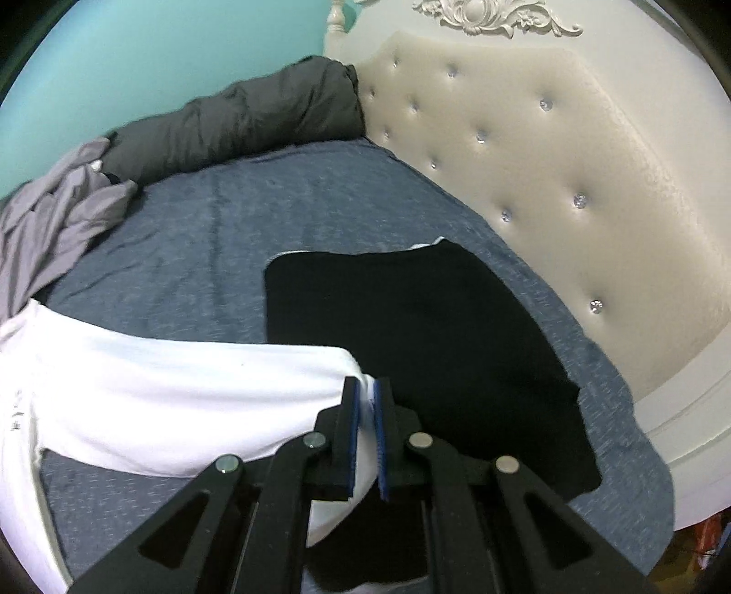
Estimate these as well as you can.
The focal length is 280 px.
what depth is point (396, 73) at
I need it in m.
About 0.455 m
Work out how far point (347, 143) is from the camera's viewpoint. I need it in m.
About 0.630 m
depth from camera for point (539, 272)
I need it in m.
About 0.356 m
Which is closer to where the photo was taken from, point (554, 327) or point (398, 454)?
Point (398, 454)
